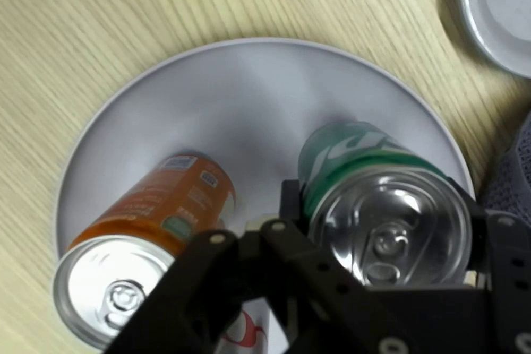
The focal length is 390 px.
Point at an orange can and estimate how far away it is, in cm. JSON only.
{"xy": [176, 200], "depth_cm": 17.3}
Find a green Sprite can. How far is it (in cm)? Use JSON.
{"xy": [362, 153], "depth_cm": 14.9}
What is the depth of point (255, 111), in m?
0.232
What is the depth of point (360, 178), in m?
0.134
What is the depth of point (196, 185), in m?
0.195
